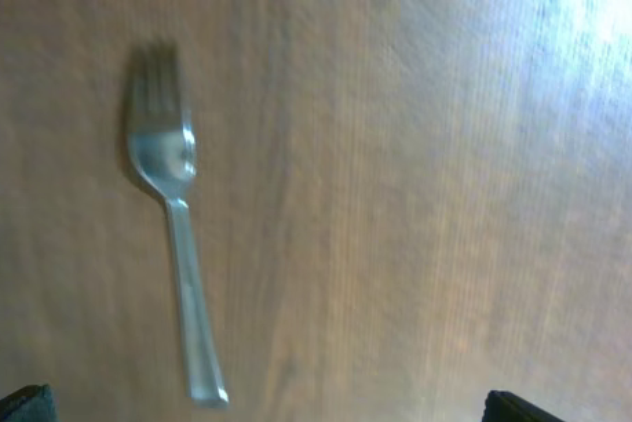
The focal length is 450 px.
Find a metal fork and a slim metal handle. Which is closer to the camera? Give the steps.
Metal fork: at (160, 123), depth ≈ 20.4 cm
Slim metal handle: at (208, 395), depth ≈ 24.8 cm
Comparison: 20.4 < 24.8
Closer to the camera: metal fork
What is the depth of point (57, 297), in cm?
23.6
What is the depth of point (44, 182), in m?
0.22
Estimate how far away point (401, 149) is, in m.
0.20
